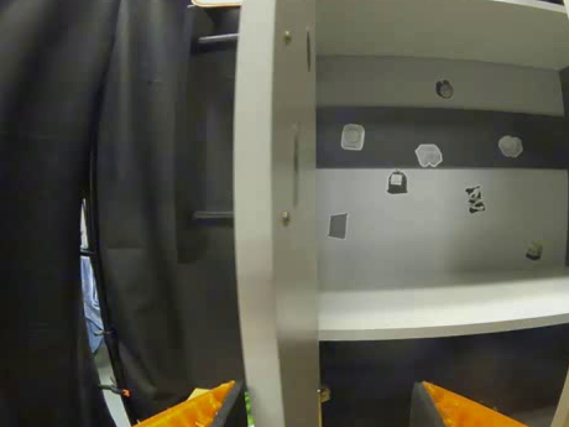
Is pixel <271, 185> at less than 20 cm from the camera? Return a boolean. True
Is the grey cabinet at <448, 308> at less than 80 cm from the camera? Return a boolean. True
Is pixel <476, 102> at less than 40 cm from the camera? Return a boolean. False
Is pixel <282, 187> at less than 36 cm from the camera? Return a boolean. True
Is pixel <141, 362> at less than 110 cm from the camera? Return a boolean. True
